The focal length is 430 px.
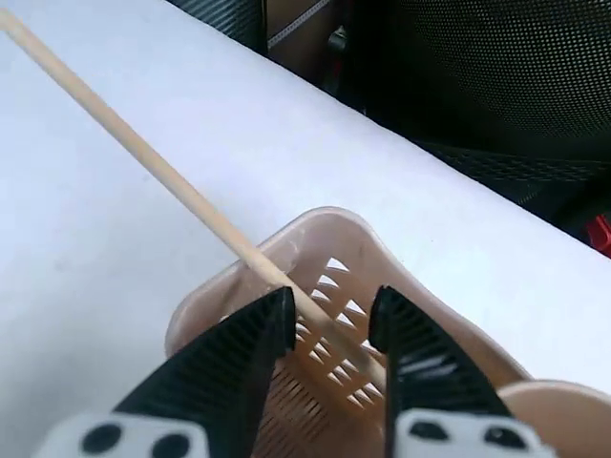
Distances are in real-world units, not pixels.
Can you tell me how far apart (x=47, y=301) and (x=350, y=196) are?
0.218m

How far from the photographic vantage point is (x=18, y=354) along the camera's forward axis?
0.247m

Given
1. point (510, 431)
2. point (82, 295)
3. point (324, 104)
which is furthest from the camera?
point (324, 104)

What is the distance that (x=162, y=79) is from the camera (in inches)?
14.34

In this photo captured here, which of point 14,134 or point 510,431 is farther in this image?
point 14,134

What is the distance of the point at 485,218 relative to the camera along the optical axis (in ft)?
1.151

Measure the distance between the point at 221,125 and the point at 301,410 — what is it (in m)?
0.226

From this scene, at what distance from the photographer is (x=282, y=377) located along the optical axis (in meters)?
0.260

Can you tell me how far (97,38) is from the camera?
37.3cm

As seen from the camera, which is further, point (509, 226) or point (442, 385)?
point (509, 226)

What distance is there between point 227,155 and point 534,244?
0.834 ft

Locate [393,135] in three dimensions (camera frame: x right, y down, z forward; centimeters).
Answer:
(6.9, -8.2, 37.8)

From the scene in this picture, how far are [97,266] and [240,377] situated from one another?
0.223m

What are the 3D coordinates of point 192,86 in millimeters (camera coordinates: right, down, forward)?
(-104, -121, 366)

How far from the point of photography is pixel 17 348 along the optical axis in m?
0.248

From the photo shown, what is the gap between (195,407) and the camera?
0.274 feet

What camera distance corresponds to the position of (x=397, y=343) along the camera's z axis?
0.105m

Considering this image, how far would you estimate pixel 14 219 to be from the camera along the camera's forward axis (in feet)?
0.934

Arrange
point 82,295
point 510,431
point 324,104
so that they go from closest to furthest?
point 510,431, point 82,295, point 324,104

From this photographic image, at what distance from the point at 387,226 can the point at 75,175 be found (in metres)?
0.230

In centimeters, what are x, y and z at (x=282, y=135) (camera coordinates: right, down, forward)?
(-2.7, -7.8, 35.7)

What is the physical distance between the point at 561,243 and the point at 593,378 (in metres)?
0.105

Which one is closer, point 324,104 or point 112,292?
point 112,292
